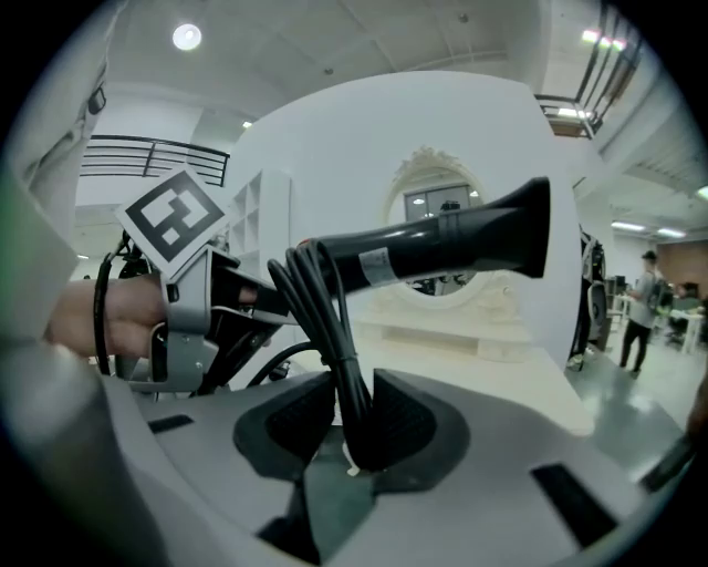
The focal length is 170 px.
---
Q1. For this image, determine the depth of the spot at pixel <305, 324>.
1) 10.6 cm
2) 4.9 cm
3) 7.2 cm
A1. 1

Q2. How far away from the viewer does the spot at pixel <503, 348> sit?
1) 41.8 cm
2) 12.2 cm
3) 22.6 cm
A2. 1

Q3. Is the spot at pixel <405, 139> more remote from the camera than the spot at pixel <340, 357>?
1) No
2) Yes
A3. 2

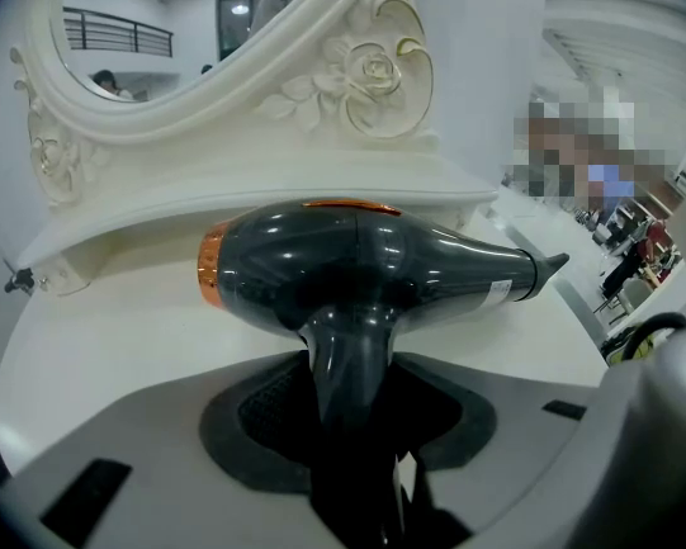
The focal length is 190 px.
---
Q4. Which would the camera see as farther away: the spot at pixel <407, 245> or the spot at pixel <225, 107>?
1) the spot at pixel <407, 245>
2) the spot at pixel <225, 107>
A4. 2

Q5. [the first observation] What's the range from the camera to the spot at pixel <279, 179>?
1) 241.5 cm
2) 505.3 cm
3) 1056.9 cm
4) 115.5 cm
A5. 4

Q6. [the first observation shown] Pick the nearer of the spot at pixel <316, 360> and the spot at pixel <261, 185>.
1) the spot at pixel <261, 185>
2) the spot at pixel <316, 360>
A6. 2

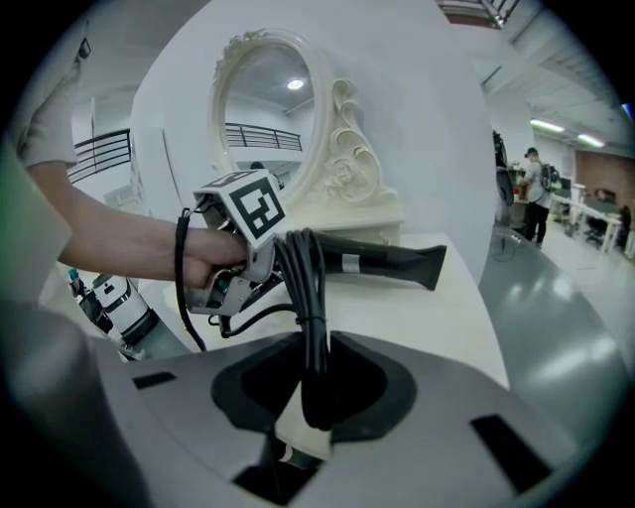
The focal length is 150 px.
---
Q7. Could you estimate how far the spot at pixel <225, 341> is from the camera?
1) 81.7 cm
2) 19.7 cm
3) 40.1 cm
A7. 2

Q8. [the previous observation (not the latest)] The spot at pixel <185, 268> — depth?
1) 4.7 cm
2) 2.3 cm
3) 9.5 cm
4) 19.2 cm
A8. 4

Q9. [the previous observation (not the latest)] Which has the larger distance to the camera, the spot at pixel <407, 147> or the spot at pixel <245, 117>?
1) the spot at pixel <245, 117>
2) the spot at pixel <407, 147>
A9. 2

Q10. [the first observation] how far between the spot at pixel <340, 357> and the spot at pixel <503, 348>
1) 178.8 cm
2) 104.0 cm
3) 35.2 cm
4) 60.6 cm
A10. 4

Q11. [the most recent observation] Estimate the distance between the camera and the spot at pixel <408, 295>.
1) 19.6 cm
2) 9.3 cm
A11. 1

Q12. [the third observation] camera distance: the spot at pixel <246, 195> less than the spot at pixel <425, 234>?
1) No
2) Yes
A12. 2

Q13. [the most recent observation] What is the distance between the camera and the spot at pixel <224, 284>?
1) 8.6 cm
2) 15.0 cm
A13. 2

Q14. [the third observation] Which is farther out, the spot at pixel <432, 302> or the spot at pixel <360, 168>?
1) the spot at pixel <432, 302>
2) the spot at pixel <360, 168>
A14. 2

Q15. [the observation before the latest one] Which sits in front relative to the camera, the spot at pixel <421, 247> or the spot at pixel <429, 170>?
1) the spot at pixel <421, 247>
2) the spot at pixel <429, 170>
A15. 1

